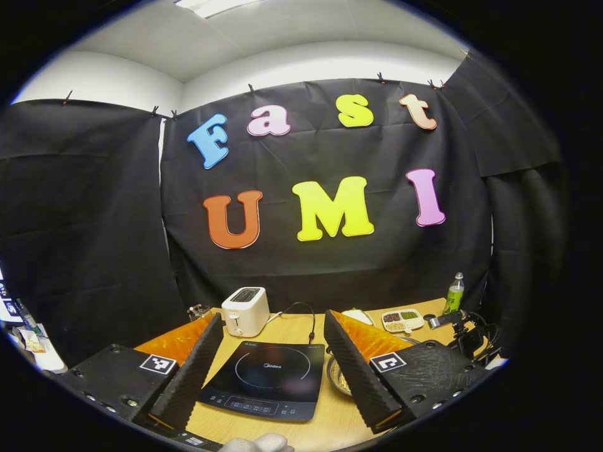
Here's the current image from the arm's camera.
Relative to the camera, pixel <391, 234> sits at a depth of 81.3cm.
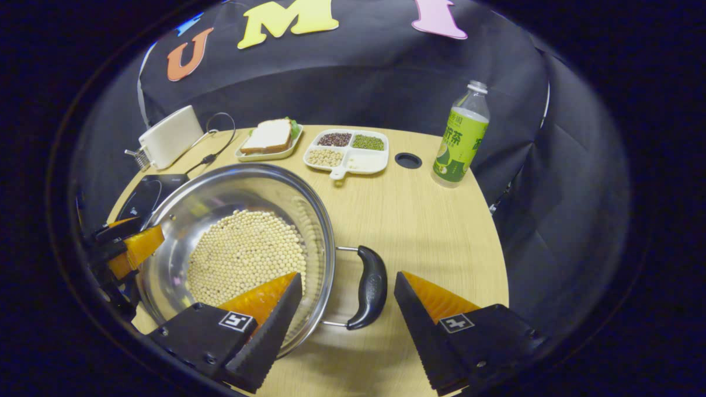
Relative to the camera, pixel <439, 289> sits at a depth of 10.3cm.
